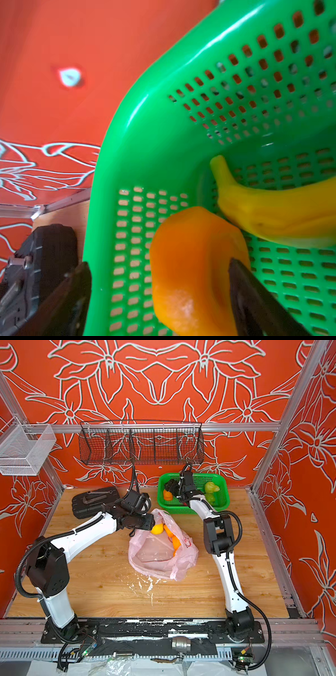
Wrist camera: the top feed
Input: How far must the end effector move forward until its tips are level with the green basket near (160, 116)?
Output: 3.1 inches
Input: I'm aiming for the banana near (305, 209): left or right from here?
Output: right
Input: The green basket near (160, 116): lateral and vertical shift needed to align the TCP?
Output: right: 0.1 inches; up: 2.1 inches
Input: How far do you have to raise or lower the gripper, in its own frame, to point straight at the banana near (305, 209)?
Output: up: 0.8 inches
